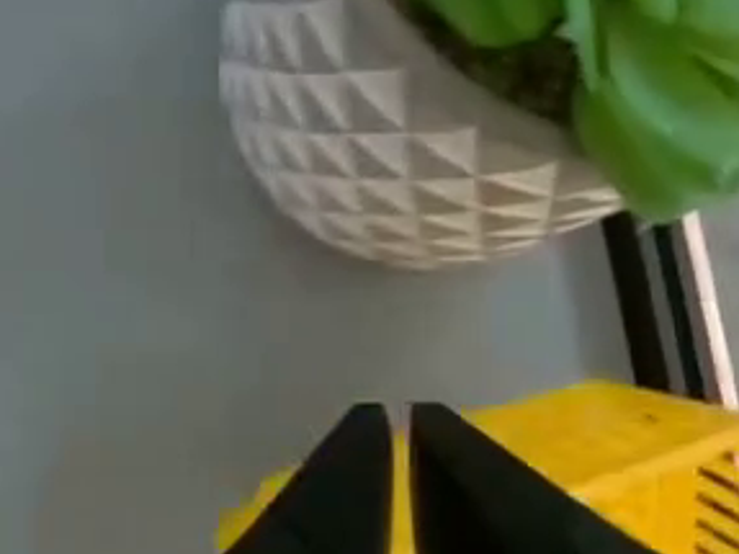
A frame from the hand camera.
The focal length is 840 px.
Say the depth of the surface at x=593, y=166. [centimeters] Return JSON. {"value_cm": 14.6}
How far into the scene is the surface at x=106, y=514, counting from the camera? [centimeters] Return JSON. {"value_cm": 23.3}
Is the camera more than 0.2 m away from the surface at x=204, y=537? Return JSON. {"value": true}
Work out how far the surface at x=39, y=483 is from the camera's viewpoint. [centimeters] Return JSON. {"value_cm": 22.9}
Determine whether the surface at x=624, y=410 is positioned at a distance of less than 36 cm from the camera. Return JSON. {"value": true}
